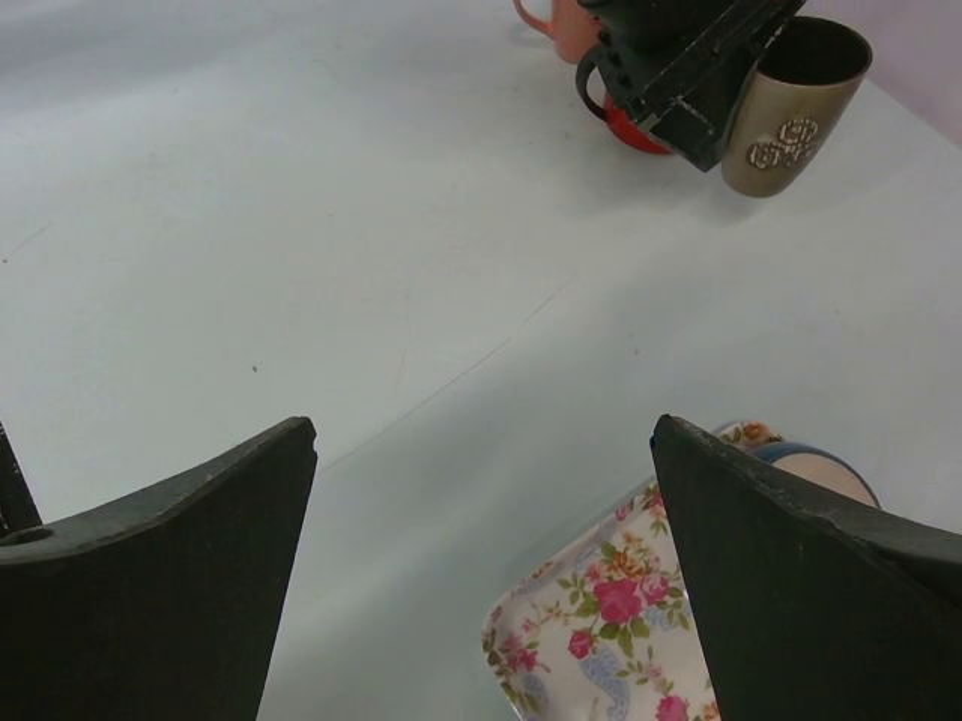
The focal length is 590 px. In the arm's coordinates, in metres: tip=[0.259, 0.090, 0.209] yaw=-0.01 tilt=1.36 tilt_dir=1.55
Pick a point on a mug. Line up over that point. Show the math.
Mug: at (813, 71)
Going straight down, the gripper lands at: (458, 557)
Gap right in the image ≈ 0.196 m
Gap up in the image ≈ 0.252 m
Image right, in the arm's axes = (cos(yaw), sin(yaw)) = (cos(-0.01), sin(-0.01)) = (1.000, -0.010)
Image up, in the arm's axes = (-sin(yaw), cos(yaw)) = (0.010, 1.000)
Move = gap right · image right + gap up · image up = 0.196 · (1.000, -0.010) + 0.252 · (0.010, 1.000) = (0.199, 0.250) m
New position = tip + move = (0.259, 0.090) + (0.199, 0.250) = (0.458, 0.340) m
Length of the move = √(0.199² + 0.250²) = 0.320 m
Lined up to begin with (within 0.02 m)? 0.320 ≥ 0.02, so no
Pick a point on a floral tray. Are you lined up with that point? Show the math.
Floral tray: at (592, 639)
Going straight down, the gripper lands at: (458, 557)
Gap right in the image ≈ 0.071 m
Gap up in the image ≈ -0.042 m
Image right, in the arm's axes = (cos(yaw), sin(yaw)) = (cos(-0.01), sin(-0.01)) = (1.000, -0.010)
Image up, in the arm's axes = (-sin(yaw), cos(yaw)) = (0.010, 1.000)
Move = gap right · image right + gap up · image up = 0.071 · (1.000, -0.010) + (-0.042) · (0.010, 1.000) = (0.071, -0.043) m
New position = tip + move = (0.259, 0.090) + (0.071, -0.043) = (0.330, 0.047) m
Length of the move = √(0.071² + (-0.043)²) = 0.083 m
Lined up (within 0.02 m)? 0.083 ≥ 0.02, so no
